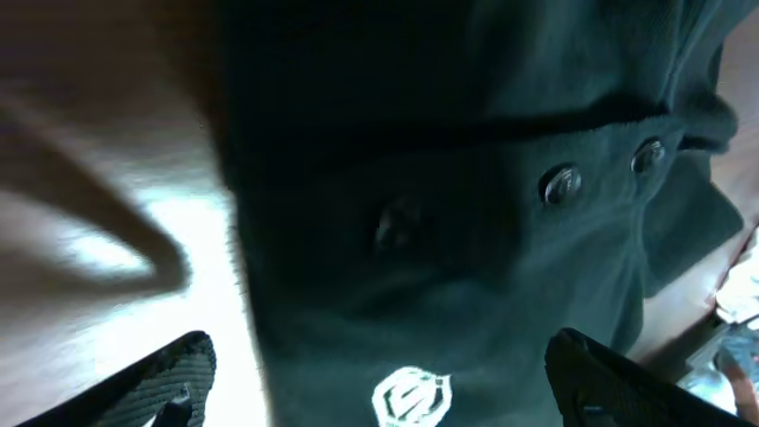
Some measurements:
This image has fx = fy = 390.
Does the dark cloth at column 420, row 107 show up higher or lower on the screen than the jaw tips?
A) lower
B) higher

B) higher

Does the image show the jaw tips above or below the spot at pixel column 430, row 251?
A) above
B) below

B) below

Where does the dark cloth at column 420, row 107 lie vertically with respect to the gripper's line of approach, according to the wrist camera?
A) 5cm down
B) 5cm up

B) 5cm up

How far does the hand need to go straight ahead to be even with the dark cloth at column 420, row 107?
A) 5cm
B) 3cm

A) 5cm

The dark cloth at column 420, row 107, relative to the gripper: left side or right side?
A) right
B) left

A) right

